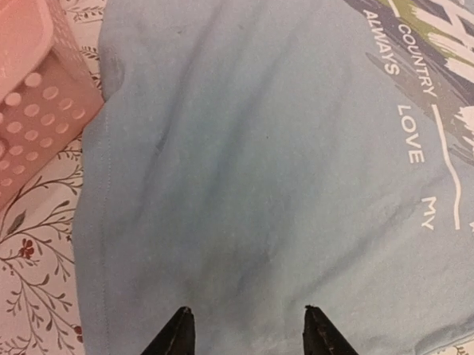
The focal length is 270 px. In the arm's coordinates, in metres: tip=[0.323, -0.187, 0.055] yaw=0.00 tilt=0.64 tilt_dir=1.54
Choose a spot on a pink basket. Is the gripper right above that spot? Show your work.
Pink basket: pixel (28, 114)
Where the gripper would land: (247, 291)
Error right in the picture ≈ -0.117 m
Error up in the picture ≈ 0.090 m
Picture right, in the arm's axes = (cos(yaw), sin(yaw)) = (cos(0.00), sin(0.00)) = (1.000, 0.000)
Picture up, in the arm's axes = (-sin(yaw), cos(yaw)) = (0.000, 1.000)
Move = error right × picture right + error up × picture up = -0.117 × (1.000, 0.000) + 0.090 × (0.000, 1.000) = (-0.117, 0.090) m
New position = tip + move = (0.323, -0.187) + (-0.117, 0.090) = (0.206, -0.097) m
Distance to move = √((-0.117)² + 0.090²) = 0.148 m
Lined up (within 0.02 m)? 0.148 ≥ 0.02, so no
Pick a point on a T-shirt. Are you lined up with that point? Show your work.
T-shirt: pixel (251, 154)
Where the gripper would land: (247, 291)
Error right in the picture ≈ 0.002 m
Error up in the picture ≈ 0.080 m
Picture right, in the arm's axes = (cos(yaw), sin(yaw)) = (cos(0.00), sin(0.00)) = (1.000, 0.000)
Picture up, in the arm's axes = (-sin(yaw), cos(yaw)) = (0.000, 1.000)
Move = error right × picture right + error up × picture up = 0.002 × (1.000, 0.000) + 0.080 × (0.000, 1.000) = (0.002, 0.080) m
New position = tip + move = (0.323, -0.187) + (0.002, 0.080) = (0.325, -0.107) m
Distance to move = √(0.002² + 0.080²) = 0.080 m
Lined up (within 0.02 m)? 0.080 ≥ 0.02, so no
